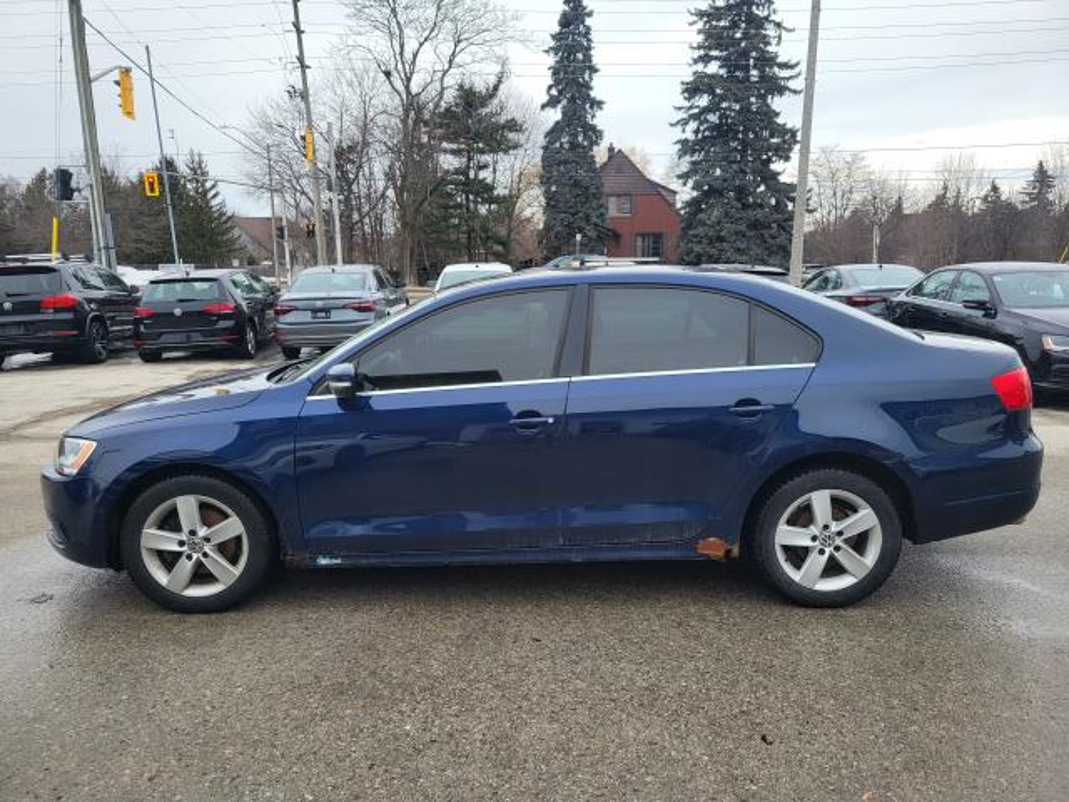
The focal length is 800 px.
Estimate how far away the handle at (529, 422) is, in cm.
323.0
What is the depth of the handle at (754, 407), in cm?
324.0
